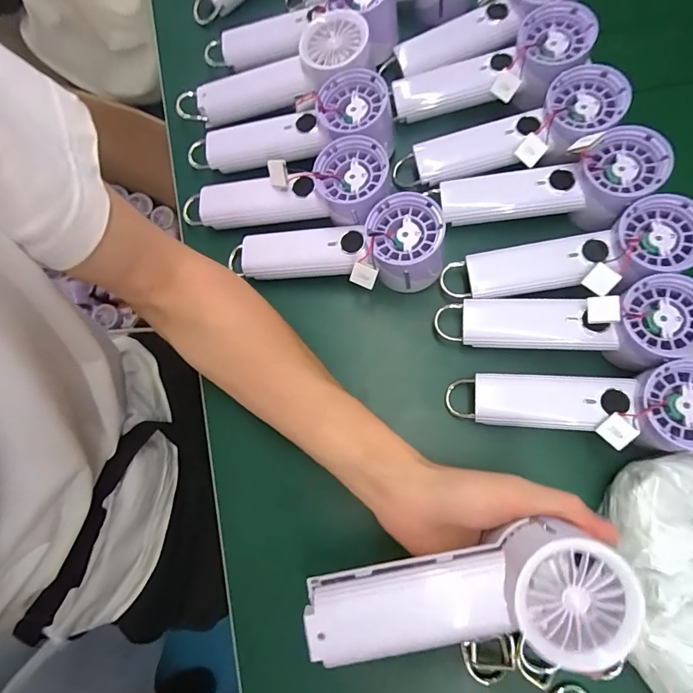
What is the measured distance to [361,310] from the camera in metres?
0.399

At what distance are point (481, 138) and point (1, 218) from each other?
0.358 meters

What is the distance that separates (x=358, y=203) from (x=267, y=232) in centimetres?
8.9

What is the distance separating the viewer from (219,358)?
317mm

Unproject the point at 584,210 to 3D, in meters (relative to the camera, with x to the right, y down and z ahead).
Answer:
(0.203, -0.116, 0.363)

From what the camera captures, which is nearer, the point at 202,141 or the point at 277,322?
the point at 277,322

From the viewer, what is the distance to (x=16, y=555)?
0.312 meters

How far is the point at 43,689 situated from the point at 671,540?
0.686 metres

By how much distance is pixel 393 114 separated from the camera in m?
0.404

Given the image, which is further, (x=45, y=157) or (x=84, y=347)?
(x=84, y=347)

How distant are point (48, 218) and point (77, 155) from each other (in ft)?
0.163

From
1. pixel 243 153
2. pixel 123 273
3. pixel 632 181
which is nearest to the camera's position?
pixel 123 273

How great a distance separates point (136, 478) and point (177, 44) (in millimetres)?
610

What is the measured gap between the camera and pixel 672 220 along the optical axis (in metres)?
0.329

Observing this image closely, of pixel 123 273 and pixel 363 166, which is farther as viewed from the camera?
pixel 363 166

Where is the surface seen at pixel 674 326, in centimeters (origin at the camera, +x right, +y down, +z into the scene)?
(24.3, -1.5, 31.2)

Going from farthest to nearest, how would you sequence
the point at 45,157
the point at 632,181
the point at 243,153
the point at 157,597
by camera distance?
1. the point at 157,597
2. the point at 243,153
3. the point at 632,181
4. the point at 45,157

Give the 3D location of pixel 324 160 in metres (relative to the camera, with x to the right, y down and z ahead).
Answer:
(-0.018, -0.156, 0.357)

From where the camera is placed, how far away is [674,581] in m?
0.279

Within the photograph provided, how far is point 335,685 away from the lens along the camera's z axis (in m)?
0.342

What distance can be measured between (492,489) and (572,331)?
15.4 cm

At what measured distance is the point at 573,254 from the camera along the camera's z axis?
34.3 cm

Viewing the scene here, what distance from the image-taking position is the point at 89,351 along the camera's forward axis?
32.4 centimetres
